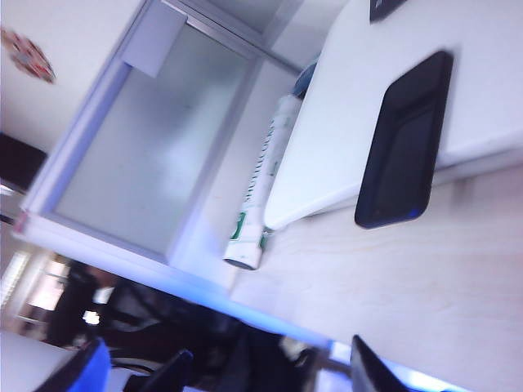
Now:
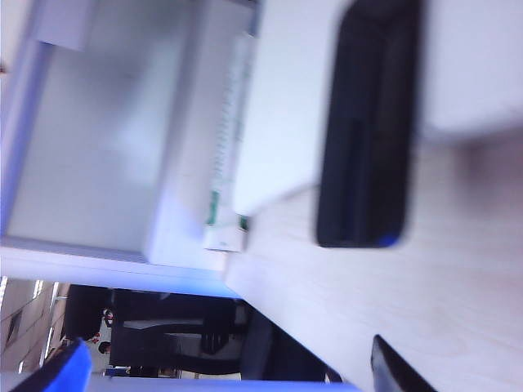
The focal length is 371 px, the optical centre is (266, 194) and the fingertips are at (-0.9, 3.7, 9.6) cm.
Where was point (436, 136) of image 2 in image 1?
[452, 160]
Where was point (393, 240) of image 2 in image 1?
[418, 215]
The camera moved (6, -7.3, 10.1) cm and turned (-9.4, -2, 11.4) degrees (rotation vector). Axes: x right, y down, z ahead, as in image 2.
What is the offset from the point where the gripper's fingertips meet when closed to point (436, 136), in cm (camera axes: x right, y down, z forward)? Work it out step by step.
In image 1: (452, 160)
Lens distortion: small
With the camera's turn undone = (452, 160) rotated by (9.4, 2, -11.4) degrees = (459, 56)
Shift in y = 56 - 136 = -80 px
Pixels from centre = 56 - 194 = -138 px
Depth = (focal length · move down - pixels from centre · move ahead) / shift = (371 · (-7.3) - (-138) · 10.1) / (-80) = (-2708.3 - (-1393.8)) / (-80) = -1314.5 / (-80) = 16.4 cm
Right of the camera = (x - centre x) · depth / focal length = (436 - 266) · 16.4 / 371 = 7.5 cm
Down from the camera = (y - centre y) · depth / focal length = (136 - 194) · 16.4 / 371 = -2.6 cm
Offset = (right, down, depth) - fingertips = (7.5, -2.6, 16.4) - (-0.9, 3.7, 9.6) = (8.4, -6.3, 6.8) cm
Would the fingertips close on that exact spot? no
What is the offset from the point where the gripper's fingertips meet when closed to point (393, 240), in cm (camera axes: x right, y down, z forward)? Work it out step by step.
In image 1: (418, 215)
Lens distortion: small
With the camera's turn undone = (418, 215) rotated by (9.4, 2, -11.4) degrees = (430, 122)
Shift in y = 122 - 240 = -118 px
Pixels from centre = 122 - 194 = -72 px
Depth = (focal length · move down - pixels from centre · move ahead) / shift = (371 · (-7.3) - (-72) · 10.1) / (-118) = (-2708.3 - (-727.2)) / (-118) = -1981.1 / (-118) = 16.8 cm
Right of the camera = (x - centre x) · depth / focal length = (393 - 266) · 16.8 / 371 = 5.8 cm
Down from the camera = (y - centre y) · depth / focal length = (240 - 194) · 16.8 / 371 = 2.1 cm
Offset = (right, down, depth) - fingertips = (5.8, 2.1, 16.8) - (-0.9, 3.7, 9.6) = (6.7, -1.6, 7.2) cm
Would the fingertips close on that exact spot? no
